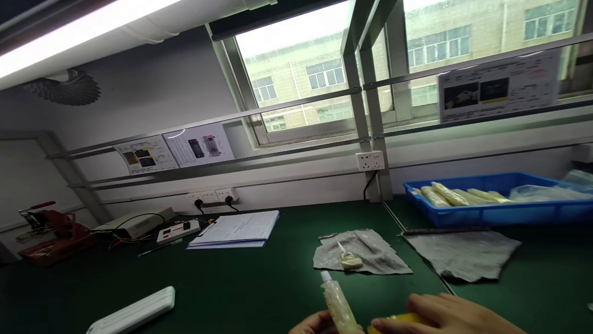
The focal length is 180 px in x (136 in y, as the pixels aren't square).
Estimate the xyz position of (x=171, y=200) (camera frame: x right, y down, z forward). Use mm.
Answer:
(-679, 240, 954)

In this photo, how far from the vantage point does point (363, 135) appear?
63.5cm

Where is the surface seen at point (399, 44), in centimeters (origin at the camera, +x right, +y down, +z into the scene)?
(37.1, -58.1, 63.0)

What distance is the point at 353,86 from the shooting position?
578mm

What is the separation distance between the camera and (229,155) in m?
0.741

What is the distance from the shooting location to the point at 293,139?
0.828 m

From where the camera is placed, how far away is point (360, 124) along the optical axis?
2.045 feet

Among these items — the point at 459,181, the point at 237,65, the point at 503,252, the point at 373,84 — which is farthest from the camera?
the point at 237,65

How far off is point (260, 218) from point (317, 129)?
58.1cm

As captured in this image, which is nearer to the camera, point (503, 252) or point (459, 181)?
point (503, 252)

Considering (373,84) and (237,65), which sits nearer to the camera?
(373,84)

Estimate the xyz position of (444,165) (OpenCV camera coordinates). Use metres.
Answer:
(0.620, -0.009, 0.731)

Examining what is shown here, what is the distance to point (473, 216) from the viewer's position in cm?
46.3

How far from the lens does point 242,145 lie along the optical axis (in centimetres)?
78.8

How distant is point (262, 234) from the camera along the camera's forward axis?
0.630 metres

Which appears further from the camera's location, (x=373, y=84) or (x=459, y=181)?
(x=459, y=181)

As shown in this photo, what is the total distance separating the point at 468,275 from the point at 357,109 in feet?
2.037

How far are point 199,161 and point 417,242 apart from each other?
0.867 metres

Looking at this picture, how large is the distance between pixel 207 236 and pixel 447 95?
1059mm

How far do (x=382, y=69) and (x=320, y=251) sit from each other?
927 millimetres

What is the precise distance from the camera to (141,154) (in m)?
0.828

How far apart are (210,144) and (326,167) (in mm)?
515

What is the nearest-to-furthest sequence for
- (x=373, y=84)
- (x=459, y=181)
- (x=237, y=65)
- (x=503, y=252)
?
1. (x=503, y=252)
2. (x=373, y=84)
3. (x=459, y=181)
4. (x=237, y=65)
